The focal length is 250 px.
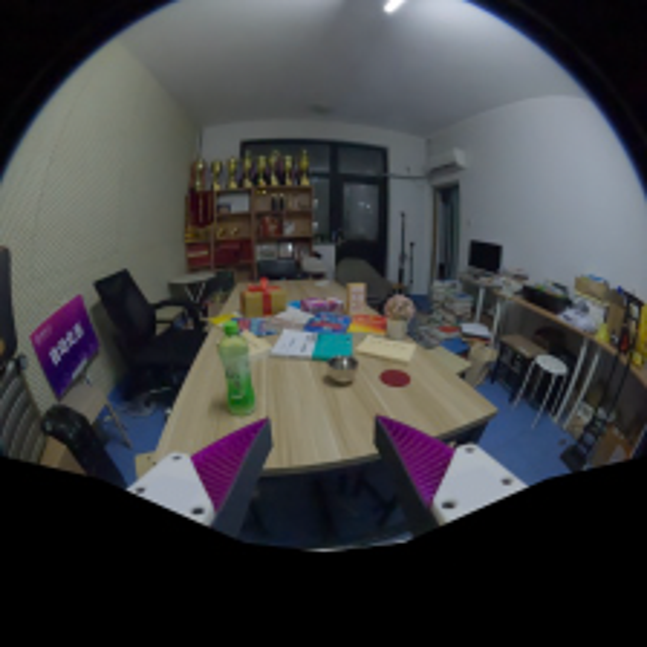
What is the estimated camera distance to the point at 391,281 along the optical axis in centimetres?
421.2

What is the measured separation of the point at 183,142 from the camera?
7.254ft

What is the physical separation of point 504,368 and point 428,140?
3.85 meters

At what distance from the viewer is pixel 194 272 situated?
124.46 inches

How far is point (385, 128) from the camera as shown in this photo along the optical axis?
3.19 meters

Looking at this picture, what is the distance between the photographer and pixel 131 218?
5.144 ft

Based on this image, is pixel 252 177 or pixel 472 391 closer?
pixel 472 391

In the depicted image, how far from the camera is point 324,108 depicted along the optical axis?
2.55 meters

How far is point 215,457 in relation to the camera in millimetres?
96

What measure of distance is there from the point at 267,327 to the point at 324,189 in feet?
10.63

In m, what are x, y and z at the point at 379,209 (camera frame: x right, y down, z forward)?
(0.894, -1.841, 3.774)

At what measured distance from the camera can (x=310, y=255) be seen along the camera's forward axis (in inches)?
139.54

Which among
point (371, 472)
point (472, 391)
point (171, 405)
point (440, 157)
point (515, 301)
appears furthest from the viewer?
point (440, 157)

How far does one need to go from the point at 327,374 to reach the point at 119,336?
1.28 meters

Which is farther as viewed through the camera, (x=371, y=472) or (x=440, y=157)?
(x=440, y=157)

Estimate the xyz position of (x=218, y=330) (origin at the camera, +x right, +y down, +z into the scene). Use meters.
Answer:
(-0.460, 0.037, 1.018)

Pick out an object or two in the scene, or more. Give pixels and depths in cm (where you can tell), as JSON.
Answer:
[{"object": "green bottle", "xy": [238, 365], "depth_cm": 50.4}, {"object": "red cloth", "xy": [397, 379], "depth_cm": 69.2}, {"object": "wooden table", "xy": [319, 414], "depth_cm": 55.8}, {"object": "small dark cup", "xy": [339, 371], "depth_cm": 65.3}, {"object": "stool", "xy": [550, 365]}]

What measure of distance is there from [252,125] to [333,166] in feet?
4.82
